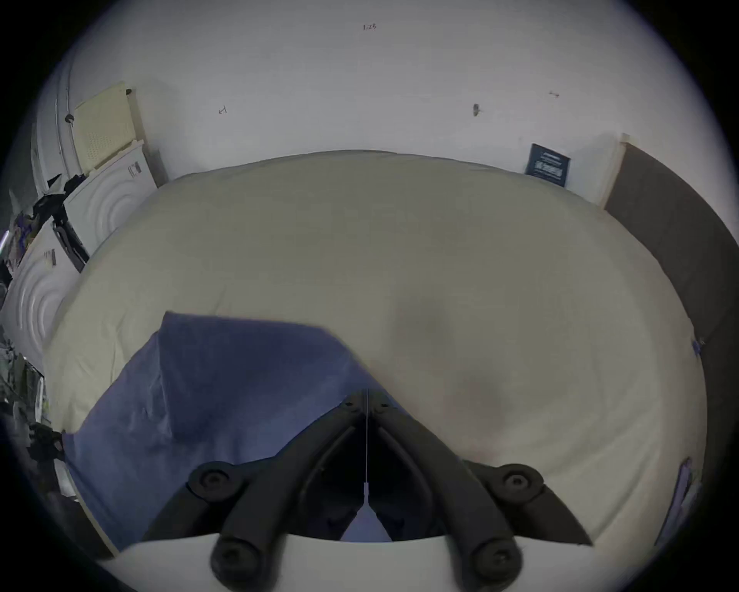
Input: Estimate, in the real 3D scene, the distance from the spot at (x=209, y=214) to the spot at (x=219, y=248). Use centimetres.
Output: 18.3 cm
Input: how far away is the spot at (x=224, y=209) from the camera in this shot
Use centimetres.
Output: 38.7 cm
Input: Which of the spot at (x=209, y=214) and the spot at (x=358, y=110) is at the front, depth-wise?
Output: The spot at (x=209, y=214)
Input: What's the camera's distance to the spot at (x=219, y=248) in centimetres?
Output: 28.8 cm
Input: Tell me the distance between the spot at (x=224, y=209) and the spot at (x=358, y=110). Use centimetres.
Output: 53.3 cm
